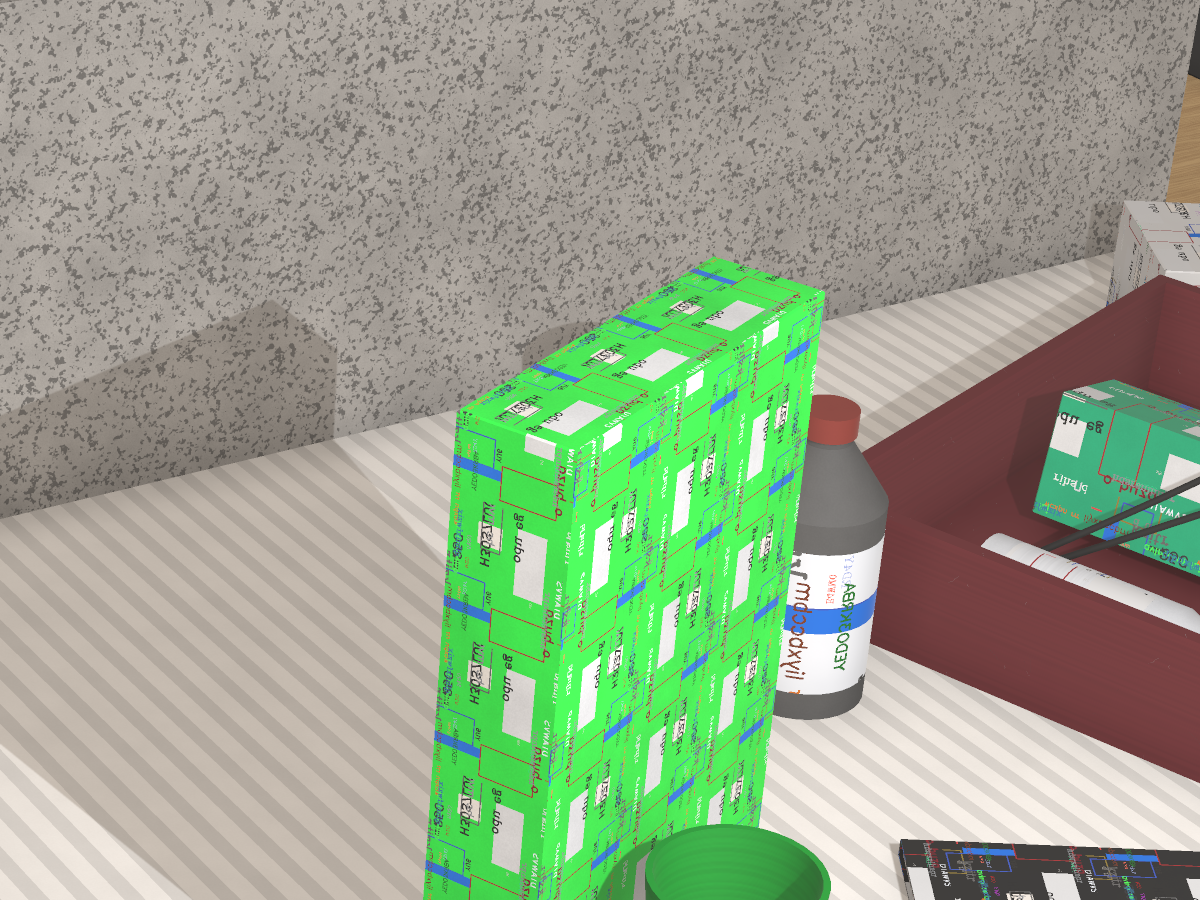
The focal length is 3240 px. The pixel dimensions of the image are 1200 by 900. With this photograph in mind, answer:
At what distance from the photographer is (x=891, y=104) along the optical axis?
2.032 metres

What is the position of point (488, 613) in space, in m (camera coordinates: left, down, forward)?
(0.043, 0.063, 1.242)

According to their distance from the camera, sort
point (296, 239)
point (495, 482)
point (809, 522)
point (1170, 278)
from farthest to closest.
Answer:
1. point (1170, 278)
2. point (296, 239)
3. point (809, 522)
4. point (495, 482)

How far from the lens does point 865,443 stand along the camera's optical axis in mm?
1924

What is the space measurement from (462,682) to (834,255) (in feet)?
2.787

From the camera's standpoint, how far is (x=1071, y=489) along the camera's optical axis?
1812mm

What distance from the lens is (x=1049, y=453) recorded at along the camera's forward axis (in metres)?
1.817

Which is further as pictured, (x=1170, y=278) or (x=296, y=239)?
(x=1170, y=278)

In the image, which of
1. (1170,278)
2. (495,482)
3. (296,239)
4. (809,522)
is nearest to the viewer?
(495,482)

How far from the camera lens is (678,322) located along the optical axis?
1.301m

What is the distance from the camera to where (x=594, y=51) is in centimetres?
186.9

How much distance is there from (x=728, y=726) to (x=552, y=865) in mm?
142

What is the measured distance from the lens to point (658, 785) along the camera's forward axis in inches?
53.10

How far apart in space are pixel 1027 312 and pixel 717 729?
2.608ft

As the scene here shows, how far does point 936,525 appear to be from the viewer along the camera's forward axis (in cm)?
183.1

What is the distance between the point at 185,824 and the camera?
1508 mm

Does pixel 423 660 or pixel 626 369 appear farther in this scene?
pixel 423 660

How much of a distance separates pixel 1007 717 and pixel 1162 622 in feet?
0.333

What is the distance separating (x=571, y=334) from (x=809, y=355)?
0.612m

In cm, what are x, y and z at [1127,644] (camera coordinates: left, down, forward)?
(-26.3, 9.7, 161.3)

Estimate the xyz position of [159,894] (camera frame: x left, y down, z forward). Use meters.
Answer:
(0.198, 0.200, 1.456)

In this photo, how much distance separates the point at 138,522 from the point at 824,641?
1.301 feet

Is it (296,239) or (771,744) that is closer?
(771,744)
